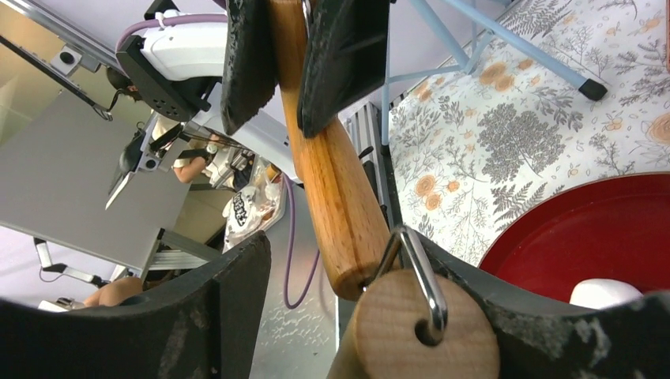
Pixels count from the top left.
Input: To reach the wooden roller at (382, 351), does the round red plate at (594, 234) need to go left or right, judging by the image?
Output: left
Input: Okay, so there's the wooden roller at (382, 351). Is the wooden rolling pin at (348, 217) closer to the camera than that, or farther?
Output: farther
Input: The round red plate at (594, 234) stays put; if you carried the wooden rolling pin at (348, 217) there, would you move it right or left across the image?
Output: right
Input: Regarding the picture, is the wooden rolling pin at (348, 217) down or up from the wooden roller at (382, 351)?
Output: up
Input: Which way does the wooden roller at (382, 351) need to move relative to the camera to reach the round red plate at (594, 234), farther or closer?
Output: farther
